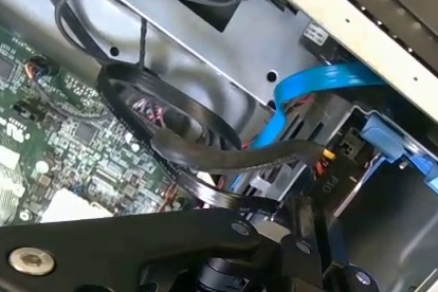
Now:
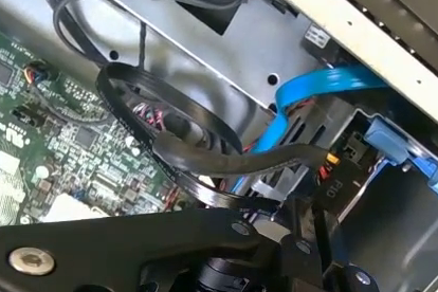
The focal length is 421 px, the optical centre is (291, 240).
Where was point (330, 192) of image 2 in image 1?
[326, 187]
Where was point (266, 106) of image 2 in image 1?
[265, 103]
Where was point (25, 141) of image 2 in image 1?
[26, 136]
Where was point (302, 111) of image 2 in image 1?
[300, 109]
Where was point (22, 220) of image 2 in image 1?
[22, 215]
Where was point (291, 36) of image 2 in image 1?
[290, 33]
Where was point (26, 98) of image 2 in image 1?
[27, 94]
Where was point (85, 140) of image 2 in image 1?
[85, 135]
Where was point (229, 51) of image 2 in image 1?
[228, 48]
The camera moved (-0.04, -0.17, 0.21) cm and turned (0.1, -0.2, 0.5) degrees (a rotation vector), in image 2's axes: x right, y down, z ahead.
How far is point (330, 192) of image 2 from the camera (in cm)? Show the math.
Match in image 1: (326, 187)
Lens distortion: small
With the camera's turn undone = (326, 187) rotated by (-0.1, 0.2, -0.5) degrees = (327, 187)
Shift in y = 187 − 192 = -5 px, too small to triangulate
Estimated depth ≈ 16.5 cm
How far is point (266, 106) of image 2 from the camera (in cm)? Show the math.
Match in image 1: (265, 103)
Lens distortion: small
With the camera's turn undone = (265, 103) rotated by (-0.1, 0.2, -0.5) degrees = (265, 104)
Shift in y = 104 − 106 = -2 px, too small to triangulate
Estimated depth ≈ 20.1 cm
